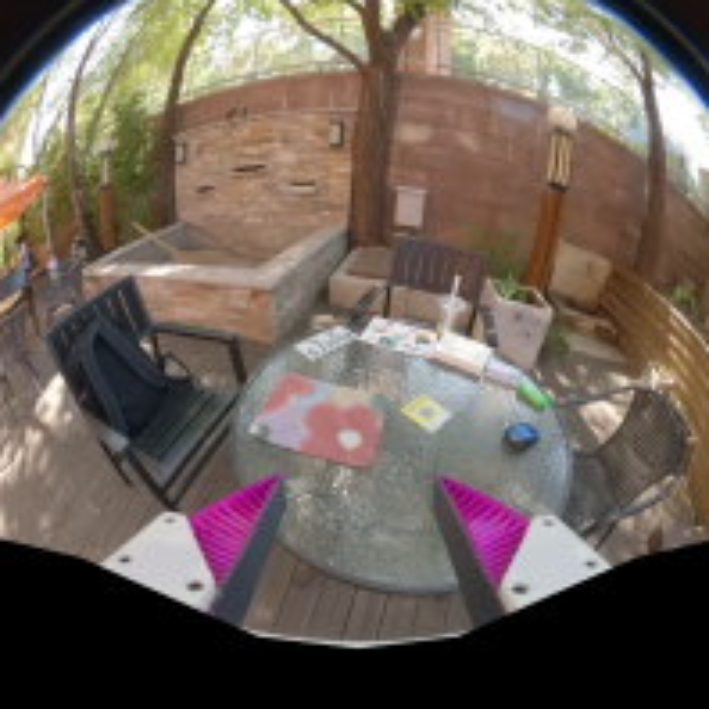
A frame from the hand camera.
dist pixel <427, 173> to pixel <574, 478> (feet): 10.7
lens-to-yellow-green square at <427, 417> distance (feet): 2.2
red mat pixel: <320, 420>
